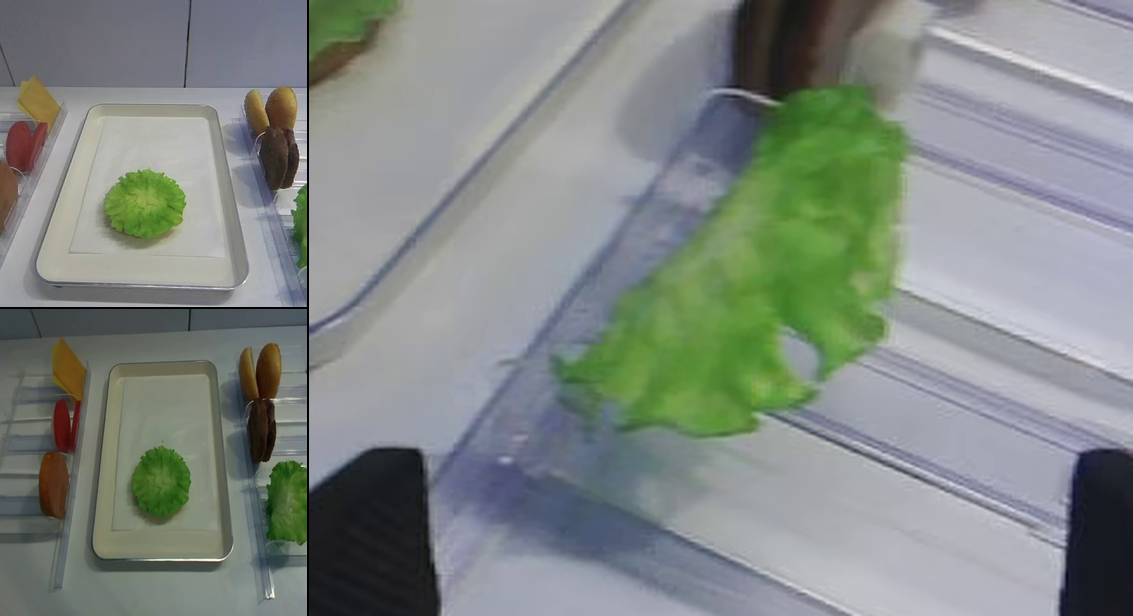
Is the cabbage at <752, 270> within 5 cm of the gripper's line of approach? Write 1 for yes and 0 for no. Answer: 1
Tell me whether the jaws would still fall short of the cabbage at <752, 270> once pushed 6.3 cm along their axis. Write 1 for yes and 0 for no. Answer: 1
